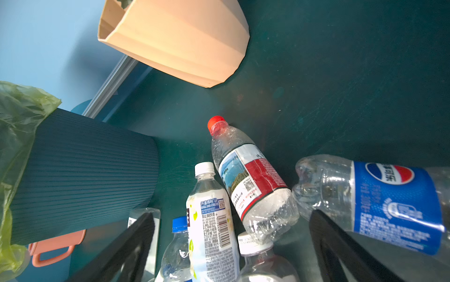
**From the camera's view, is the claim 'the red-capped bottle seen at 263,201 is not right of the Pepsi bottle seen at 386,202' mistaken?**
no

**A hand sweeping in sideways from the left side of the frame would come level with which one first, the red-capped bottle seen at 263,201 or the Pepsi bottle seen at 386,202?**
the red-capped bottle

